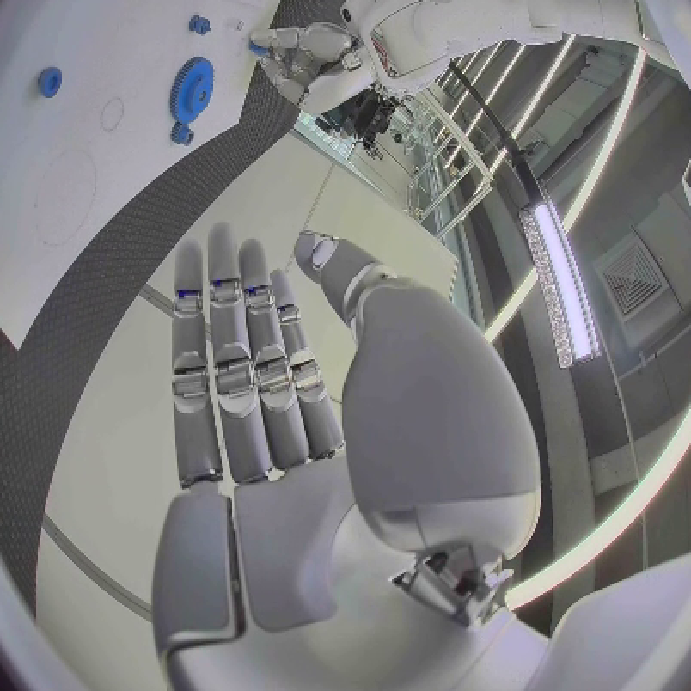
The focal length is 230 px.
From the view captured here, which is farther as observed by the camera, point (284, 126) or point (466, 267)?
point (466, 267)

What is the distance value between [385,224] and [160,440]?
147.7cm

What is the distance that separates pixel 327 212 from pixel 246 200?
456 millimetres

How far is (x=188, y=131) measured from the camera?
0.169 metres

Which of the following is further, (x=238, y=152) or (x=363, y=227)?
(x=363, y=227)

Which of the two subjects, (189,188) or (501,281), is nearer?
(189,188)

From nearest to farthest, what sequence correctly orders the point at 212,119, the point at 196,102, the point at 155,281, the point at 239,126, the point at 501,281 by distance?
1. the point at 196,102
2. the point at 212,119
3. the point at 239,126
4. the point at 155,281
5. the point at 501,281

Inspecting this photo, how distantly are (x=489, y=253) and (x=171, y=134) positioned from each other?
284.2cm

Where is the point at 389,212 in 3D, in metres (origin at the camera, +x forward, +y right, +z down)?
(1.183, 0.247, -0.599)

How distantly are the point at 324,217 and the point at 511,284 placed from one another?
2056 mm

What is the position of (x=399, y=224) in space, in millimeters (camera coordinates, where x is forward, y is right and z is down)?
(1189, 305, -543)

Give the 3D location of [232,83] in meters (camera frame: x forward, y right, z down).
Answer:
(0.201, -0.155, -0.274)

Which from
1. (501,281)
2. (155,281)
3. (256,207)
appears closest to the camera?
(155,281)

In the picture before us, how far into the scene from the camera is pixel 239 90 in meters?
0.226

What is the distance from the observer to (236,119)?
0.272 m

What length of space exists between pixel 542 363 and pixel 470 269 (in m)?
1.058

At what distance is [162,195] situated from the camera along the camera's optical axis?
0.678 ft

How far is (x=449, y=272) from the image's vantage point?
1.280 meters

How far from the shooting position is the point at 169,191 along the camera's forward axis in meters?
0.218

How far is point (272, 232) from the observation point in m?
1.129

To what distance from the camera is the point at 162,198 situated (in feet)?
0.691

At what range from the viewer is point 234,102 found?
236mm

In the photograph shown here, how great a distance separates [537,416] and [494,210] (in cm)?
199.0
